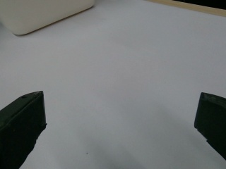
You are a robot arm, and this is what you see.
Operator: Give me the depth of the bin @ x=40, y=12. Give it in cm. Tell me briefly.
Robot: Looks like 33.8 centimetres.
Operator: So how far away from us is the spot at pixel x=15, y=91 in this picture, in cm? Tell me briefly.
Robot: Its depth is about 22.1 centimetres.
Operator: Distance of the spot at pixel x=222, y=58 from the lens, in cm? Tell me briefly.
Robot: The spot at pixel x=222, y=58 sits about 22.8 centimetres away.
